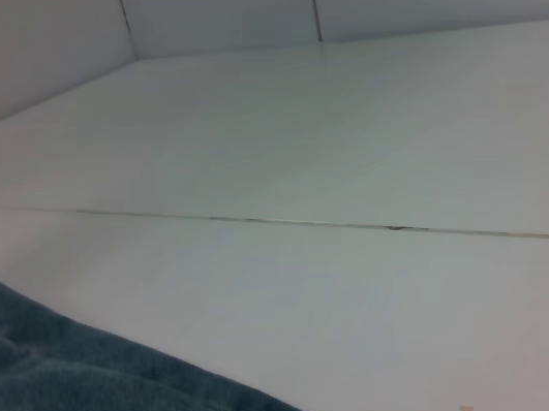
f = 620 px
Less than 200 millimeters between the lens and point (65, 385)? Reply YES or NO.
NO
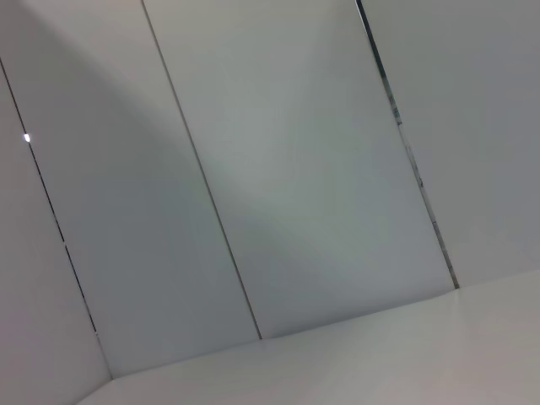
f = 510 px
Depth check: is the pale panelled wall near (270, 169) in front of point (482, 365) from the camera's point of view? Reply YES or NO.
NO
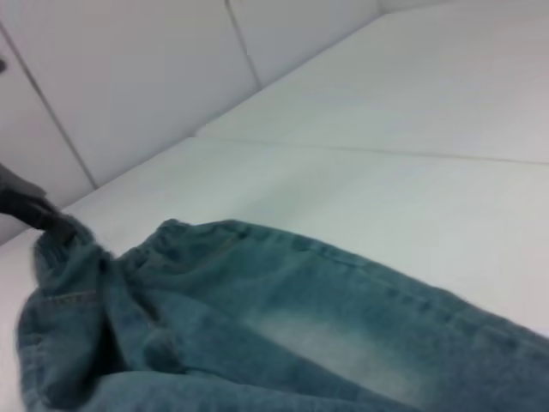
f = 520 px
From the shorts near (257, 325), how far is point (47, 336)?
about 168 millimeters
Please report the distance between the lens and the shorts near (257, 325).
about 400 millimeters
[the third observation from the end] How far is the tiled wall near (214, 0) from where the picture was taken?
about 1042 millimeters
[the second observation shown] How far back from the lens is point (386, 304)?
about 946 millimeters
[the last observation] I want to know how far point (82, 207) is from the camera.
about 832 millimeters
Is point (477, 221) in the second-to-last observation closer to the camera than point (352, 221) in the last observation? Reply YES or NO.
NO
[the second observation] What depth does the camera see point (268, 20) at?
about 940 millimeters
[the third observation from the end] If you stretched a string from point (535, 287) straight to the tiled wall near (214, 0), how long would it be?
about 855 millimeters
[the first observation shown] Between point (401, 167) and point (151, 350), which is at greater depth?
point (401, 167)
